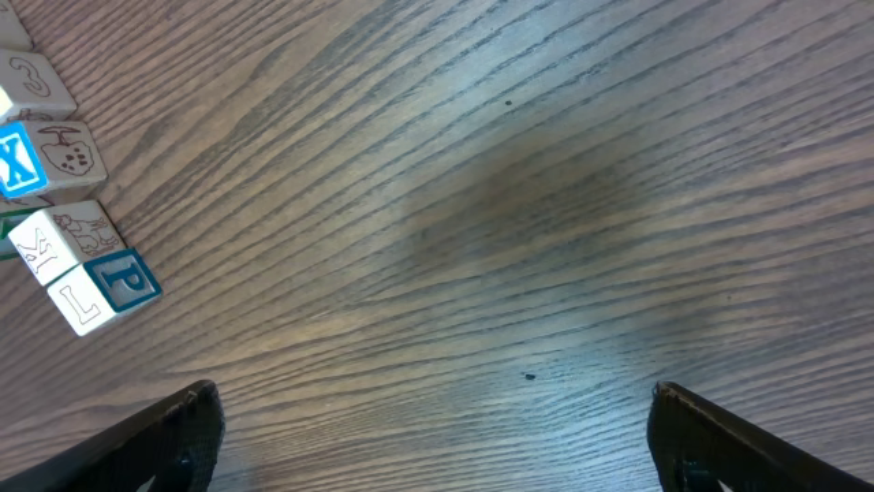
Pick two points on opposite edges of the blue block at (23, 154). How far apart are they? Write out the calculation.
Real size ≈ 3.2 cm
Edges: (23, 126), (23, 194)
Apparent size = 194 − 126 = 68 px
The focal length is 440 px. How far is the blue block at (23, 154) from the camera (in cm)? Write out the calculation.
Distance = focal length × real size / apparent size = 440 × 3.2 / 68 = 20.7 cm
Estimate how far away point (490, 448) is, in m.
0.220
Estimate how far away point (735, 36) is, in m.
0.154
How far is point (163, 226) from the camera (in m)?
0.229
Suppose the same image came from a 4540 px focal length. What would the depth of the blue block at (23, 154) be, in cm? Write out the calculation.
Distance = focal length × real size / apparent size = 4540 × 3.2 / 68 = 213.6 cm
